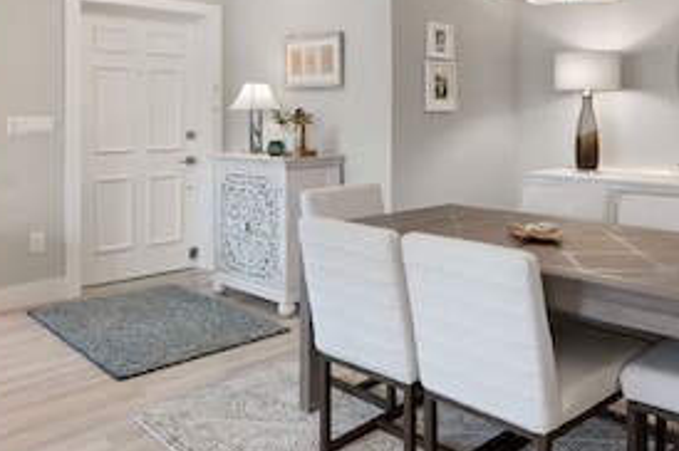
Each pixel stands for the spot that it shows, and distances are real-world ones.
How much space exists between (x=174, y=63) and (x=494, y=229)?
3481mm

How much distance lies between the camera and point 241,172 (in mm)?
4581

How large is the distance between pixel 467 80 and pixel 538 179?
877 millimetres

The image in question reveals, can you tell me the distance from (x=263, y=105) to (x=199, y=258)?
5.22 ft

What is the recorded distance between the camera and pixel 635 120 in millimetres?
3940

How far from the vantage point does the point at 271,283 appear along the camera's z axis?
14.4 ft

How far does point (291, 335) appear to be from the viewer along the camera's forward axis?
3938 mm

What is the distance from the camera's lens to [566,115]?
170 inches

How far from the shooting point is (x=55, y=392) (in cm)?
338

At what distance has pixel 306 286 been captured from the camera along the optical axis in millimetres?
2584

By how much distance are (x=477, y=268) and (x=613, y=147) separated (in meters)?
2.81

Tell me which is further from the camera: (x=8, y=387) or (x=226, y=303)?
(x=226, y=303)

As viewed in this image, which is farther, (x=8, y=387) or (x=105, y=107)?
(x=105, y=107)

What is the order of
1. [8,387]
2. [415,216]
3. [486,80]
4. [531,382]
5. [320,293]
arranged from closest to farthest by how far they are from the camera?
[531,382] → [320,293] → [415,216] → [8,387] → [486,80]

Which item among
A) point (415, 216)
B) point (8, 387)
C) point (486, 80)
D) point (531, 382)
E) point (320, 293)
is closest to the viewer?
point (531, 382)

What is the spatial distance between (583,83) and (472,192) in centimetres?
108

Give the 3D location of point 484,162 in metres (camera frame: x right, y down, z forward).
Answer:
(1.02, -0.44, 4.50)

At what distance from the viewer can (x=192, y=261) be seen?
5633 mm

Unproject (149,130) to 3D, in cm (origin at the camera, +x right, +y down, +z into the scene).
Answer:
(-134, -75, 527)

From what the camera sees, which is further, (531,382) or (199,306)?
(199,306)

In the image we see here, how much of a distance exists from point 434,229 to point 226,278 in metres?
2.41

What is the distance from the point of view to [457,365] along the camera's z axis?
1.97m

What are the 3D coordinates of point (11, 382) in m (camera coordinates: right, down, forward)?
(-1.40, 0.66, 3.52)
